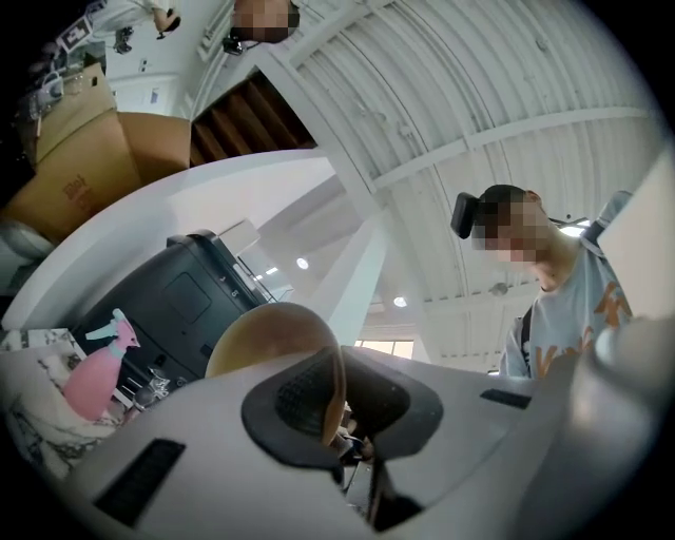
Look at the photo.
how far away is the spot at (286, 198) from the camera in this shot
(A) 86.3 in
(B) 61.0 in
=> (A)
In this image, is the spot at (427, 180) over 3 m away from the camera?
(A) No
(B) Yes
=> (A)
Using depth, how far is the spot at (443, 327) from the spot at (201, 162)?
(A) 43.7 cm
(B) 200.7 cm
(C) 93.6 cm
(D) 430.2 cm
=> (D)
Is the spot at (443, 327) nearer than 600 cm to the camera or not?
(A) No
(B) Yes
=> (B)
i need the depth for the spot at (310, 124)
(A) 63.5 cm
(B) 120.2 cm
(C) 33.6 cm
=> (B)
